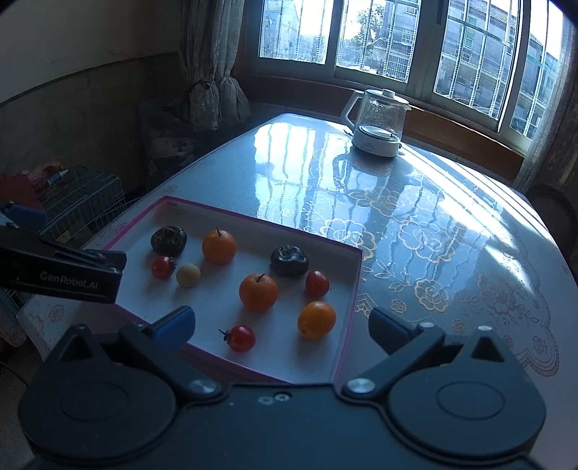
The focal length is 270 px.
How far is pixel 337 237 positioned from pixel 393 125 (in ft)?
1.43

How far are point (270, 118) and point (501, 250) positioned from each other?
1.23 m

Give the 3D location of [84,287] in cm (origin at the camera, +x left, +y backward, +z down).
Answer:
(9.9, -10.5, 2.0)

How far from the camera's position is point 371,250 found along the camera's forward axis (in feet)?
1.22

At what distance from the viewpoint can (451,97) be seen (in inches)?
39.17

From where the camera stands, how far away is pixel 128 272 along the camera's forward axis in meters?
0.29

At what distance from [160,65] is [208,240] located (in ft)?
5.49

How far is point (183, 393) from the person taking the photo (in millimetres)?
53

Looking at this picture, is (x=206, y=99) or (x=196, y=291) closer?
(x=196, y=291)

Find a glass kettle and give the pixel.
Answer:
(378,123)

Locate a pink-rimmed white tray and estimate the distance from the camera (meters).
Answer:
(356,275), 0.309 meters

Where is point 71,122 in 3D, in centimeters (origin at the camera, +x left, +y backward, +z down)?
(113.6, -97.5, -66.5)

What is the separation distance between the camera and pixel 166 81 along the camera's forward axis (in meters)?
1.36

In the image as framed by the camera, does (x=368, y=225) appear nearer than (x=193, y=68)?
Yes

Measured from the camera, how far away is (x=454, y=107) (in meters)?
0.99

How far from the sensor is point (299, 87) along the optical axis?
45.58 inches

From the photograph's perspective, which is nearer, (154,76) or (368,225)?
(368,225)

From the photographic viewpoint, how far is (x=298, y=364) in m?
0.23

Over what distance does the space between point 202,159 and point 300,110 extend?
880 millimetres
